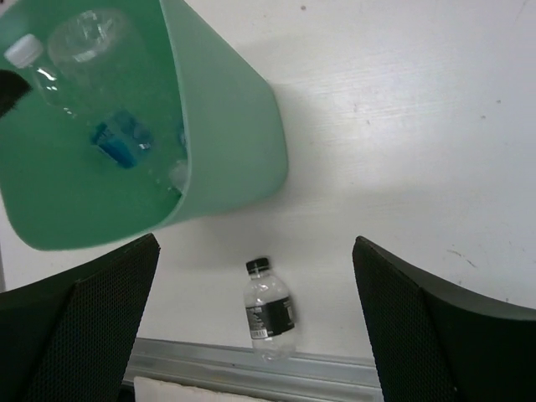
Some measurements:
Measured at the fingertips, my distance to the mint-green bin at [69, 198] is two hundred sixty-eight millimetres.
